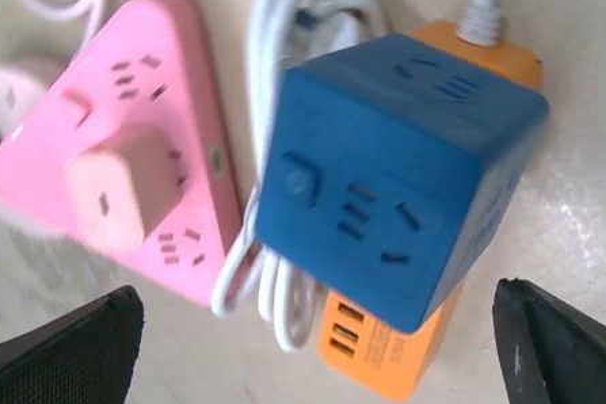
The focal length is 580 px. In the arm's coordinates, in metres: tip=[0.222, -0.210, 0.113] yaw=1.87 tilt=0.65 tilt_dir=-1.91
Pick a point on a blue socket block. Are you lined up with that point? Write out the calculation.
Blue socket block: pixel (406, 130)
Spot straight below the gripper: (352, 267)
Offset right in the picture: about 0.011 m
Offset up in the picture: about 0.040 m
Picture right, in the arm's axes = (cos(yaw), sin(yaw)) = (cos(1.87), sin(1.87)) = (-0.295, 0.956)
Picture up, in the arm's axes = (-sin(yaw), cos(yaw)) = (-0.956, -0.295)
Move = offset right * picture right + offset up * picture up = 0.011 * (-0.295, 0.956) + 0.040 * (-0.956, -0.295) = (-0.041, -0.001) m
Goal = tip + move = (0.222, -0.210) + (-0.041, -0.001) = (0.181, -0.211) m
Length of the move = sqrt((-0.041)^2 + (-0.001)^2) = 0.041 m
Lined up (within 0.02 m)? 0.041 >= 0.02, so no
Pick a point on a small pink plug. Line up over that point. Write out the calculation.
Small pink plug: pixel (122, 174)
Spot straight below the gripper: (352, 267)
Offset right in the picture: about -0.112 m
Offset up in the picture: about -0.006 m (measured in the arm's xy plane; from this camera angle, the point appears above the landing spot)
Picture right, in the arm's axes = (cos(yaw), sin(yaw)) = (cos(1.87), sin(1.87)) = (-0.295, 0.956)
Picture up, in the arm's axes = (-sin(yaw), cos(yaw)) = (-0.956, -0.295)
Move = offset right * picture right + offset up * picture up = -0.112 * (-0.295, 0.956) + (-0.006) * (-0.956, -0.295) = (0.039, -0.105) m
Goal = tip + move = (0.222, -0.210) + (0.039, -0.105) = (0.261, -0.315) m
Length of the move = sqrt(0.039^2 + (-0.105)^2) = 0.112 m
Already lined up (within 0.02 m)? 0.112 >= 0.02, so no
